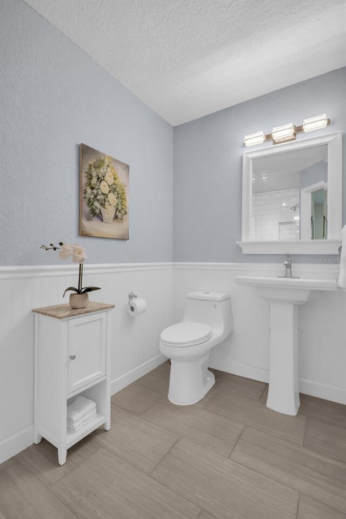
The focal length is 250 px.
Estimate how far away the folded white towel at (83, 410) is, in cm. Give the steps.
Edge pixels: (66, 418), (95, 403)
Real size ~ 19.2 cm
Size in pixels = sqrt((95 - 66)**2 + (418 - 403)**2) = 33 px
Depth = focal length * real size / size in pixels = 250 * 19.2 / 33 = 145.5 cm
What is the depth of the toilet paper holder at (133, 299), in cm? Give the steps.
Edge pixels: (132, 292), (132, 309)
Real size ~ 14.4 cm
Size in pixels = 309 - 292 = 17 px
Depth = focal length * real size / size in pixels = 250 * 14.4 / 17 = 211.8 cm
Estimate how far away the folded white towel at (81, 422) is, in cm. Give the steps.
Edge pixels: (66, 428), (96, 416)
Real size ~ 17.6 cm
Size in pixels = sqrt((96 - 66)**2 + (428 - 416)**2) = 32 px
Depth = focal length * real size / size in pixels = 250 * 17.6 / 32 = 137.5 cm
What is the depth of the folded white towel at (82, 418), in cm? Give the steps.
Edge pixels: (66, 420), (96, 412)
Real size ~ 17.8 cm
Size in pixels = sqrt((96 - 66)**2 + (420 - 412)**2) = 31 px
Depth = focal length * real size / size in pixels = 250 * 17.8 / 31 = 143.5 cm
